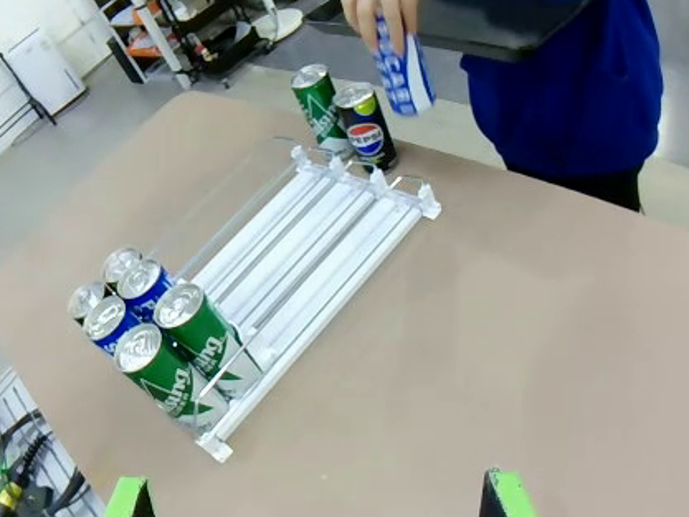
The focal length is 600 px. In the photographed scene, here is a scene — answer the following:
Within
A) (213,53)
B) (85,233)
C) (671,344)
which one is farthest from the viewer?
(213,53)

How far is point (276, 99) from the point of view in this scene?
2.826m

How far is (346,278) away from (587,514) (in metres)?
0.364

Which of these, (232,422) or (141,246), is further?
(141,246)

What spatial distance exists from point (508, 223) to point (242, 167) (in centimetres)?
43.1

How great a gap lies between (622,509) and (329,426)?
280 millimetres

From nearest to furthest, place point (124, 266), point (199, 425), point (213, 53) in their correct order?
point (199, 425) → point (124, 266) → point (213, 53)

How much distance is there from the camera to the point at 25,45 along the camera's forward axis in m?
3.485

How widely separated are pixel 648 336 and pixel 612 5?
40.7 cm

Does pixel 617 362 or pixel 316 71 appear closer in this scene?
pixel 617 362

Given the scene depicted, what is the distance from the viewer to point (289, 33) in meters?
3.258

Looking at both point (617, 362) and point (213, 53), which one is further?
point (213, 53)

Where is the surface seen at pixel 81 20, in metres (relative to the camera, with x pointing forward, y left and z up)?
(3.982, 1.954, 1.817)

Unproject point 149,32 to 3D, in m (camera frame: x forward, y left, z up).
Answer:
(2.916, 1.020, 1.210)

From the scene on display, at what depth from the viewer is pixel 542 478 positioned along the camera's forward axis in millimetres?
457

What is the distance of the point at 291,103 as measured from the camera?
9.000 ft

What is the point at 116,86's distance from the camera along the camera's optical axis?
3.705 metres

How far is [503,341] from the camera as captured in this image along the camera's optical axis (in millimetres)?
557

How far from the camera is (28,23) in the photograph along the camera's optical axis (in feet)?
12.128

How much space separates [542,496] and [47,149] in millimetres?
3823

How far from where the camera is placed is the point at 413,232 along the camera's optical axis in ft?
2.262

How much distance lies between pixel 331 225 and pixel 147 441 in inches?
13.28

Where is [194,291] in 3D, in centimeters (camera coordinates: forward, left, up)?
(54.0, 13.8, -3.0)
